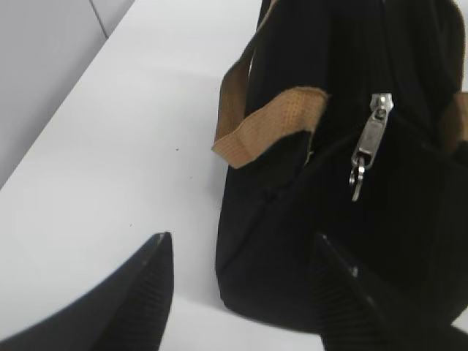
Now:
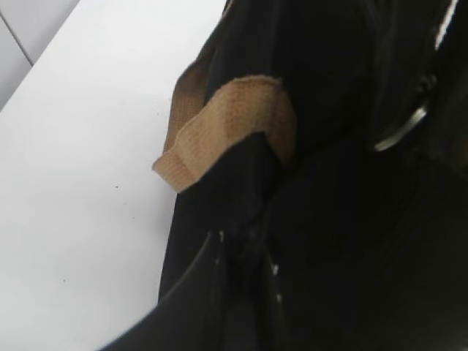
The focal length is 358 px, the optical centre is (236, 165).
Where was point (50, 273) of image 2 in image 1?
[112, 214]
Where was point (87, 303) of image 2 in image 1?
[141, 241]
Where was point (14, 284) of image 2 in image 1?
[82, 220]
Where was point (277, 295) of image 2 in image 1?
on the gripper
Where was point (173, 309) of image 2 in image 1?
on the gripper
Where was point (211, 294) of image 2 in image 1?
on the gripper
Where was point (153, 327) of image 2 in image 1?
on the gripper
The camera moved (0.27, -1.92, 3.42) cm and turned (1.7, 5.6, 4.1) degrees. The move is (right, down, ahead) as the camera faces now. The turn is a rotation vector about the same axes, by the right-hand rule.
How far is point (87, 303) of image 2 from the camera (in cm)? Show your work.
Match in image 1: (141, 241)
Lens distortion: small
Corrected for the turn = (141, 241) rotated by (-1.7, -5.6, -4.1) degrees = (108, 263)
Disparity in y = 263 - 303 = -40 px
Pixels from centre = 263 - 165 = 98 px
Depth = (focal length * move down - pixels from centre * move ahead) / disparity = (358 * (-1.92) - 98 * 3.42) / (-40) = (-687.36 - 335.16) / (-40) = -1022.52 / (-40) = 25.6 cm
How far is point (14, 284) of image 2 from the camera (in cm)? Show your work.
Match in image 1: (82, 220)
Lens distortion: small
Corrected for the turn = (82, 220) rotated by (-1.7, -5.6, -4.1) degrees = (43, 247)
Disparity in y = 247 - 284 = -37 px
Pixels from centre = 247 - 165 = 82 px
Depth = (focal length * move down - pixels from centre * move ahead) / disparity = (358 * (-1.92) - 82 * 3.42) / (-37) = (-687.36 - 280.44) / (-37) = -967.8 / (-37) = 26.2 cm
